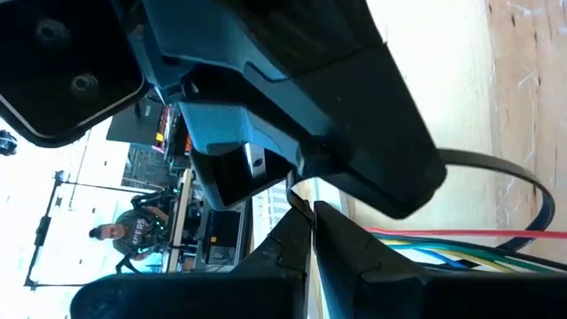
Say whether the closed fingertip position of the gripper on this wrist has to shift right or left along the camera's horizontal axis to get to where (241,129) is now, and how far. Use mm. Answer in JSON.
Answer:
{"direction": "left", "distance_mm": 29}

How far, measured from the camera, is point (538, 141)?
0.479 feet

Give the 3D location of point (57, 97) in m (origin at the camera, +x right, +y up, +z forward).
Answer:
(-0.070, 0.020, 0.086)

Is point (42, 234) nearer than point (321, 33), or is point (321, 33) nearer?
point (321, 33)

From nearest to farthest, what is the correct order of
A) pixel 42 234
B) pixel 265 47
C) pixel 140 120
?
pixel 265 47 < pixel 140 120 < pixel 42 234

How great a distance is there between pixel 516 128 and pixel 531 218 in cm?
4.9

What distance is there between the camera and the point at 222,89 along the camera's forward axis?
10.9cm

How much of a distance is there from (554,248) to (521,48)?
4.31 inches

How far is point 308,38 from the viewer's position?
7.3cm

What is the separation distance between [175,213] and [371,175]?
6.405 ft

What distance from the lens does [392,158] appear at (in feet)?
0.244

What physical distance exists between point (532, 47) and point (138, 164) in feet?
10.717

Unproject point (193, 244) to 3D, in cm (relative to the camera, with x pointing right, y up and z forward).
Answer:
(-61.6, -54.4, 190.2)

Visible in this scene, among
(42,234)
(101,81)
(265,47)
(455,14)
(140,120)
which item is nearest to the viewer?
(265,47)

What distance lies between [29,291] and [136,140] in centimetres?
177.7

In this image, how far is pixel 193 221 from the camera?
6.629ft

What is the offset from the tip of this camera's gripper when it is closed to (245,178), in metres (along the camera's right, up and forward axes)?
(-0.032, 0.010, 0.046)

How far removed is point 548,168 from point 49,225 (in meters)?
3.384

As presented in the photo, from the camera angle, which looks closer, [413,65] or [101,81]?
[101,81]

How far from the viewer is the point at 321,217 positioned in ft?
0.293

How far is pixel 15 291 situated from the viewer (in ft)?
7.878

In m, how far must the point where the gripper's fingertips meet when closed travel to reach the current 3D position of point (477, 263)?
0.109

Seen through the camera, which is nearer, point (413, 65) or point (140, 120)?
point (413, 65)

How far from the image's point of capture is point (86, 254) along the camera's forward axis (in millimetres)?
2677

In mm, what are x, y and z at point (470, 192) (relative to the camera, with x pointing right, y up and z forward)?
(112, -18, 172)

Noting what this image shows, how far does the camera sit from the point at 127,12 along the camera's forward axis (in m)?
0.090

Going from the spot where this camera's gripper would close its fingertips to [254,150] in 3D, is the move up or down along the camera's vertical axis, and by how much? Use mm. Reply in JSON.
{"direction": "up", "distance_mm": 25}
